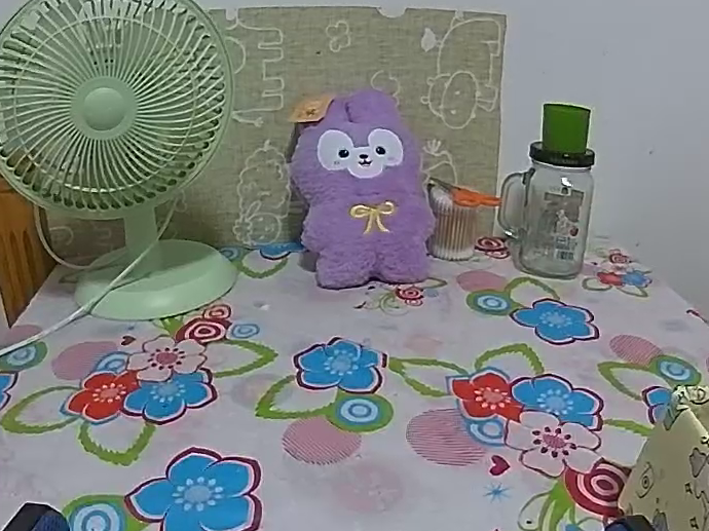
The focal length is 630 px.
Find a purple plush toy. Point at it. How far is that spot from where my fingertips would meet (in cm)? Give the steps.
Where the fingertips would meet: pixel (328, 494), depth: about 13.1 cm
Purple plush toy: pixel (371, 221), depth: about 62.8 cm
Forward = object depth - fingertip depth = 62.8 - 13.1 = 49.7 cm
Right of the fingertips: about 4.2 cm
Down from the fingertips: about -14.3 cm
Straight-line distance = sqrt(forward^2 + right^2 + down^2) = sqrt(49.7^2 + 4.2^2 + (-14.3)^2) = 51.9 cm
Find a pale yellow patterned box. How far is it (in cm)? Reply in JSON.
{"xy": [684, 485], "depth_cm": 26.7}
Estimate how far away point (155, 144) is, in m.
0.493
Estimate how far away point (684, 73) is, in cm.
70.4
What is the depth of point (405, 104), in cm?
71.0
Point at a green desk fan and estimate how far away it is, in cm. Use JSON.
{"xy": [108, 77], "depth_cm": 44.9}
